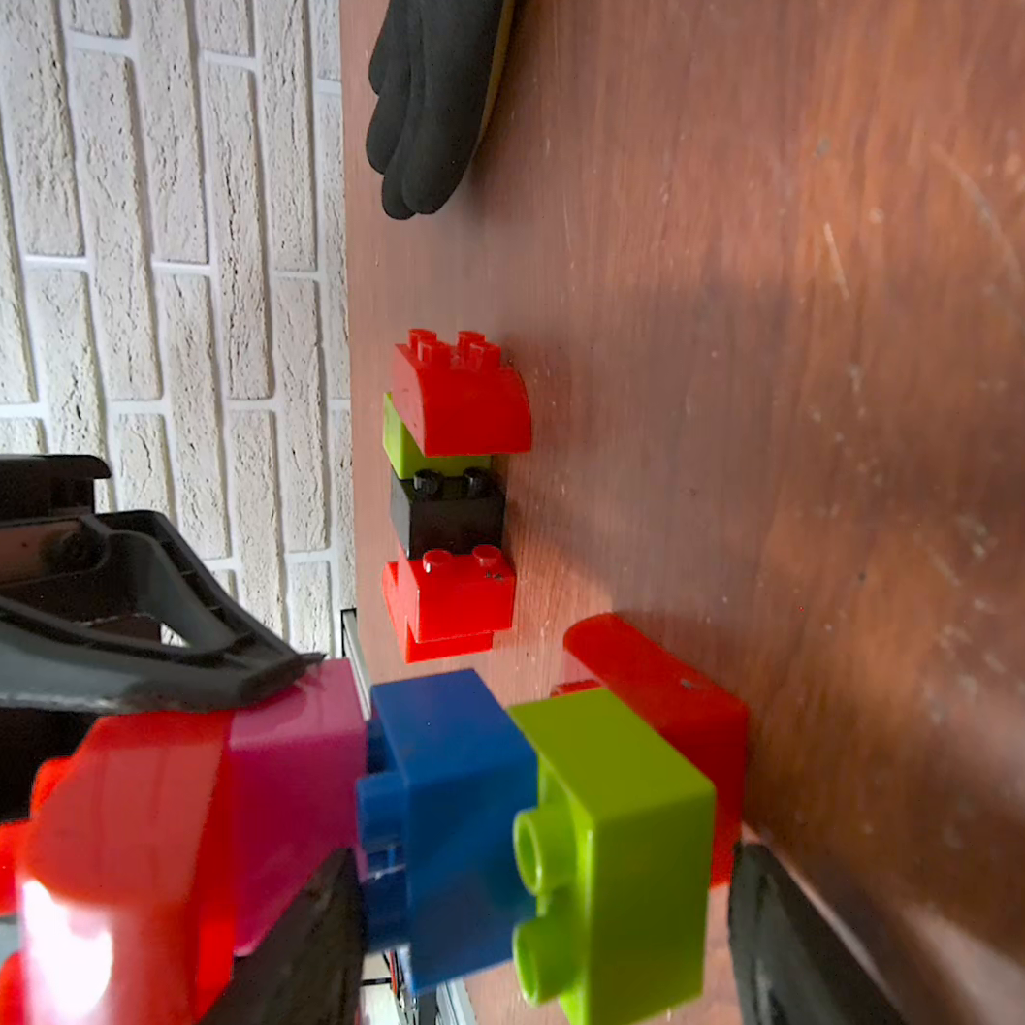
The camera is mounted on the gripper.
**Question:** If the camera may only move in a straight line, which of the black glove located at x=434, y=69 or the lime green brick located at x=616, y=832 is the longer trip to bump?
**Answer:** the black glove

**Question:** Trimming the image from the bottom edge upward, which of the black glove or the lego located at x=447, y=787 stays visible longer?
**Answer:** the black glove

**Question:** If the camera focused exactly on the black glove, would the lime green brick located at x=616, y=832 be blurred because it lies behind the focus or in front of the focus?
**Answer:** in front of the focus

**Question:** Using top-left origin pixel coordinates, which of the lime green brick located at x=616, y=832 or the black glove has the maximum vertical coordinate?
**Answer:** the lime green brick

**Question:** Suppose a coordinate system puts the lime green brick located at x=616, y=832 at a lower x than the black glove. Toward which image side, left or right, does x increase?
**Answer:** left

